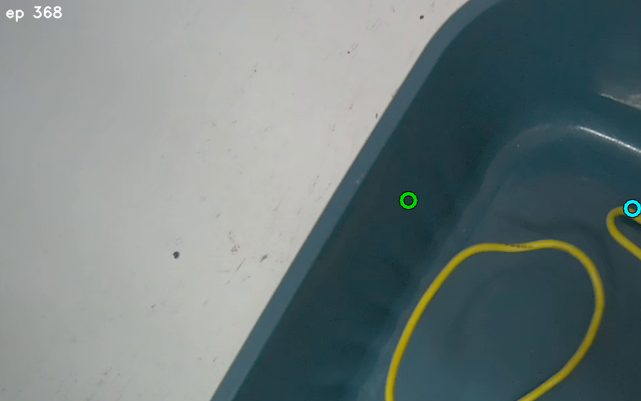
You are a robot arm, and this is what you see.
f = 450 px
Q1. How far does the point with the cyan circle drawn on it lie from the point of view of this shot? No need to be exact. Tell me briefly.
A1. I'd say 6 inches.

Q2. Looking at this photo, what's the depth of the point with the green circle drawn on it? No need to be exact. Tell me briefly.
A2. I'd say 6 inches.

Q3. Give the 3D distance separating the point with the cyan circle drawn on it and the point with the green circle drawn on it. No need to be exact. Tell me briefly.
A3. Looks like 3 inches.

